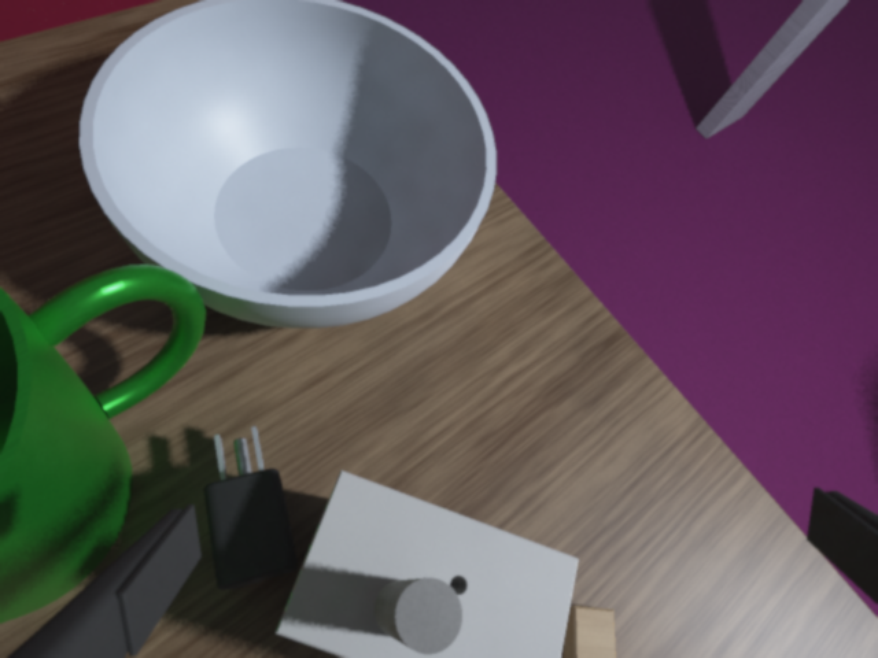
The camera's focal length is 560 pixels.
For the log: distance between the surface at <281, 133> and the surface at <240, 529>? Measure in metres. Around 0.192 m.
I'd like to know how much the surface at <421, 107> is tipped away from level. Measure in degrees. Around 68 deg.
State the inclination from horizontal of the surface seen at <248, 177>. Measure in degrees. Around 0 deg.
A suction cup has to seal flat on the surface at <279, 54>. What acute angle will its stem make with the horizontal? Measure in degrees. Around 22 deg.
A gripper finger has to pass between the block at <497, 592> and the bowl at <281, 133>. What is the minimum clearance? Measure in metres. Around 0.055 m.
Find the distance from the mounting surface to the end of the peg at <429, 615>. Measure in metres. Around 0.043 m.
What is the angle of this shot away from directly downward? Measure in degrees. Around 27 deg.
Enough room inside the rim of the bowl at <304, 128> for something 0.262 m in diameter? Nope.
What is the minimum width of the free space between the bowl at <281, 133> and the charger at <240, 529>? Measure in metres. Around 0.037 m.
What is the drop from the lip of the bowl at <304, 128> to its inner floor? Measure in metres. Around 0.057 m.
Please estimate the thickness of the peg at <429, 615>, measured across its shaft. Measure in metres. Around 0.014 m.
